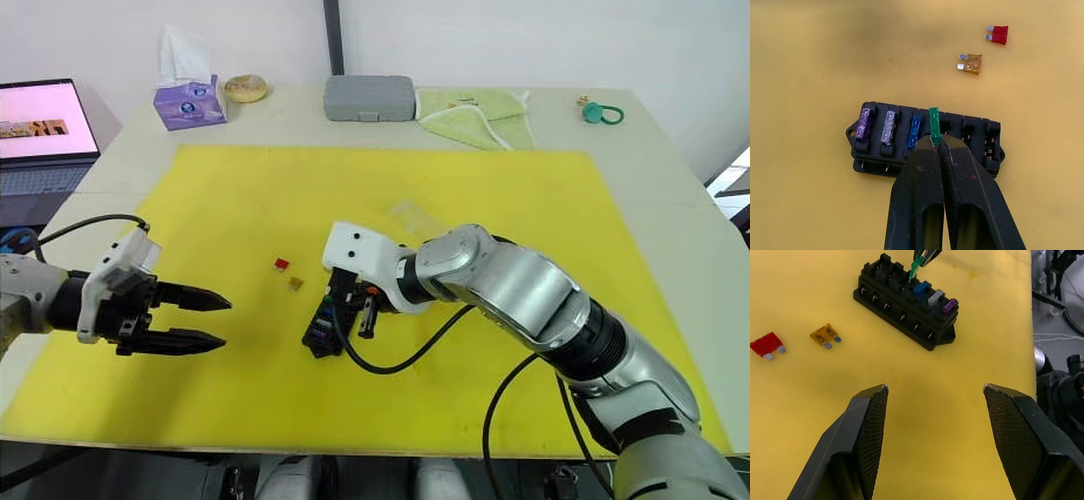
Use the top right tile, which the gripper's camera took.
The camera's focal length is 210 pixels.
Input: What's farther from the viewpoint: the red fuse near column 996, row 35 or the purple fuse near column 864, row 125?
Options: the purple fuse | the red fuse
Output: the red fuse
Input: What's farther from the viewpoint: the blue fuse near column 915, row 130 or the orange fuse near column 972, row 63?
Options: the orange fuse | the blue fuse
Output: the orange fuse
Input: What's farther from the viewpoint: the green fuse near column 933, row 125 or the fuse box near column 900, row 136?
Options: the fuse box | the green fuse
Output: the fuse box
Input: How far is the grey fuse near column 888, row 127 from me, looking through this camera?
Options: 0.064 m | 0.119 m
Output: 0.119 m
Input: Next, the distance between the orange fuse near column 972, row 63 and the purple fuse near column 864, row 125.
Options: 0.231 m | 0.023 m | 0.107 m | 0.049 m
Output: 0.107 m
